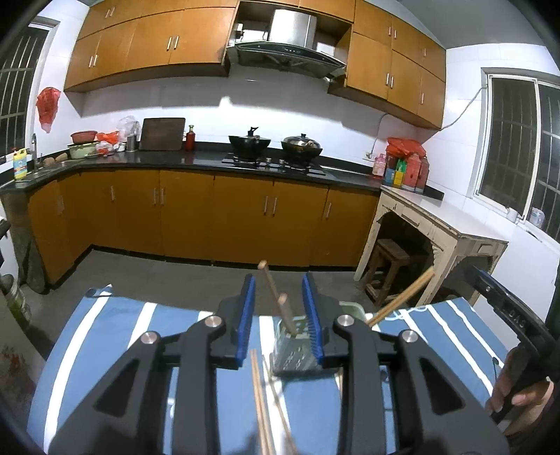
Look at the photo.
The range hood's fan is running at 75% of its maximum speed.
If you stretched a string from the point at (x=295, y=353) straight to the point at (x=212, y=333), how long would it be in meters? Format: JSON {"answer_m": 0.26}
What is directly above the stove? a range hood
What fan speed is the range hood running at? It's running at 75% of its maximum speed.
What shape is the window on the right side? It's rectangular.
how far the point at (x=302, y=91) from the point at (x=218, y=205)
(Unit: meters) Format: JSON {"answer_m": 1.25}
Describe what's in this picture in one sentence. A kitchen with wood-coloured cabinets, a dark countertop with a stove and range hood, and a slotted holder of long utensils on a blue and white striped cloth in front of dark gripper fingers.
